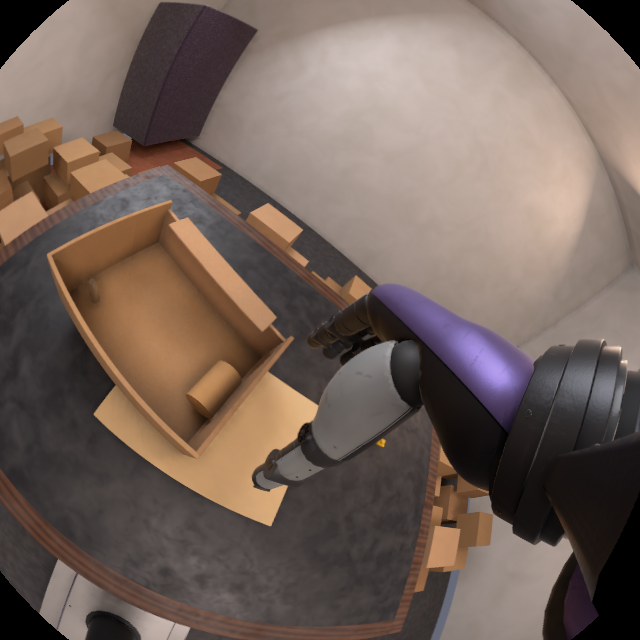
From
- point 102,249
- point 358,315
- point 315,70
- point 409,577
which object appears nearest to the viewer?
point 358,315

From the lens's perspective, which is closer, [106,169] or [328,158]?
[106,169]

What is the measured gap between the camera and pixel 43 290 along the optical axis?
27.4 centimetres

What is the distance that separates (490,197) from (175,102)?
299.1 cm

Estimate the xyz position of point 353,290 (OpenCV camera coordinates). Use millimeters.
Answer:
(221, -194, 1599)

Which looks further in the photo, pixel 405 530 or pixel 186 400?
pixel 405 530

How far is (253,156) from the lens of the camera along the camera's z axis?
2107mm

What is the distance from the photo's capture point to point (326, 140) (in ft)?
6.044

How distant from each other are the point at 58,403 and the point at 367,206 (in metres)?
2.471

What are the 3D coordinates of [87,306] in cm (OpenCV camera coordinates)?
(-43.0, -2.5, 30.8)

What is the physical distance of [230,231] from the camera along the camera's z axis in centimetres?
69.2

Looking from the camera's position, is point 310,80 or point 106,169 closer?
point 106,169

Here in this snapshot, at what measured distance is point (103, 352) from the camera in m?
0.225

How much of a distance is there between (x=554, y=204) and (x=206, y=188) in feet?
10.112

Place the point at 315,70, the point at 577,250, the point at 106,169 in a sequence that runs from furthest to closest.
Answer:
the point at 577,250 → the point at 315,70 → the point at 106,169

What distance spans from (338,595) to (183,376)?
601 mm

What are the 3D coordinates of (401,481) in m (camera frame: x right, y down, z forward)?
(0.235, 0.467, 0.575)

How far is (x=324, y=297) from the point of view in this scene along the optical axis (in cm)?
78.9

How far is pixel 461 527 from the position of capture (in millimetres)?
1051

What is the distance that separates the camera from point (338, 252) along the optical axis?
2.544 meters

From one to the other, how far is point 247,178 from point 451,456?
2.858m

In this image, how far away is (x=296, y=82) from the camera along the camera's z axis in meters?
1.495

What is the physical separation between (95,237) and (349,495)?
73.7 cm
